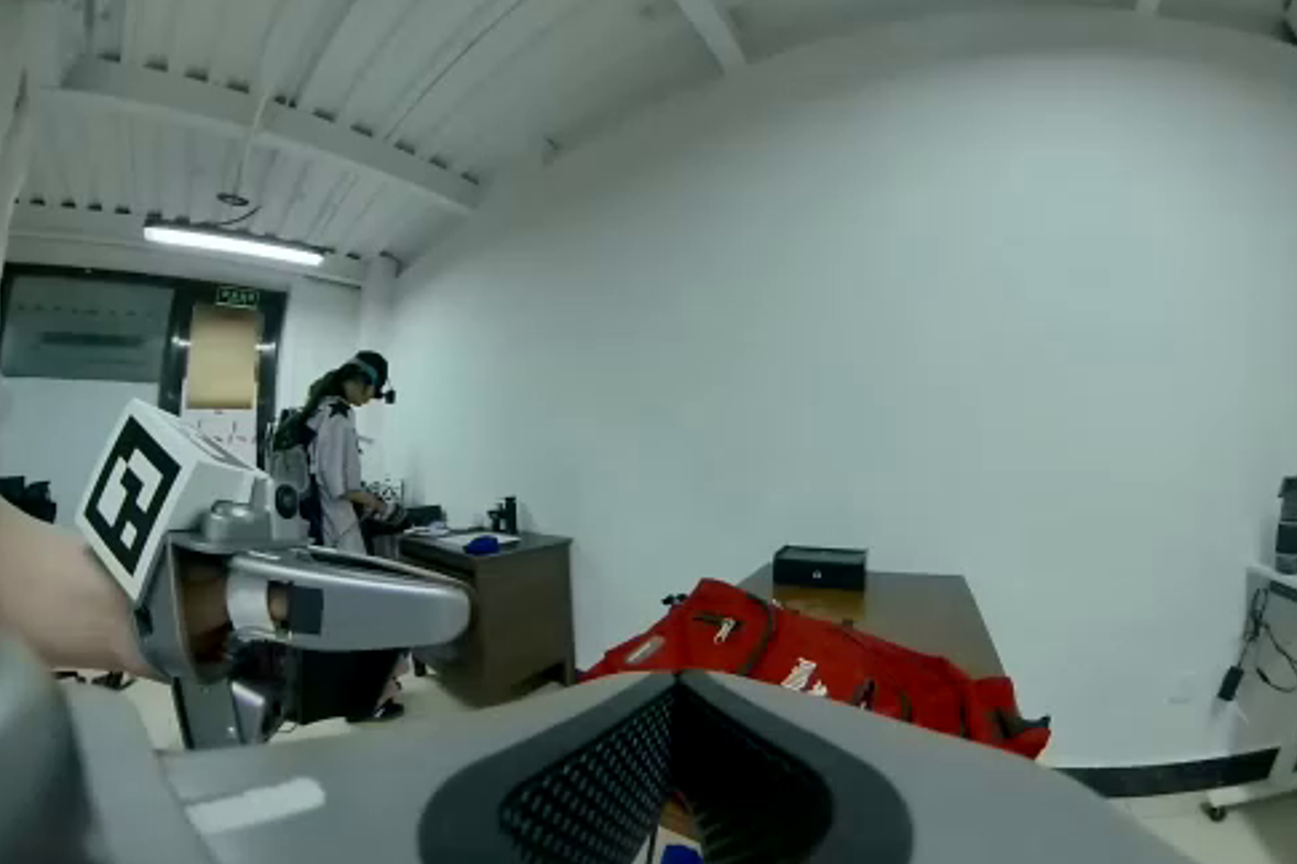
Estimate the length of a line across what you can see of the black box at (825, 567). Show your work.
Actual size ~ 23.6 cm
Edge pixels: (773, 564), (864, 570)
Size in the image = sqrt((864 - 773)**2 + (570 - 564)**2) = 91 px
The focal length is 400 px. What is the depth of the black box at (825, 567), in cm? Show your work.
Depth = focal length * actual size / size in the image = 400 * 23.6 / 91 = 103.7 cm
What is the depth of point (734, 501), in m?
1.332
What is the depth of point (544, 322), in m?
1.806
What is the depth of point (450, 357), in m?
2.270
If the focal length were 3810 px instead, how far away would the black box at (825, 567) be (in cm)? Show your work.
Depth = focal length * actual size / size in the image = 3810 * 23.6 / 91 = 988.1 cm
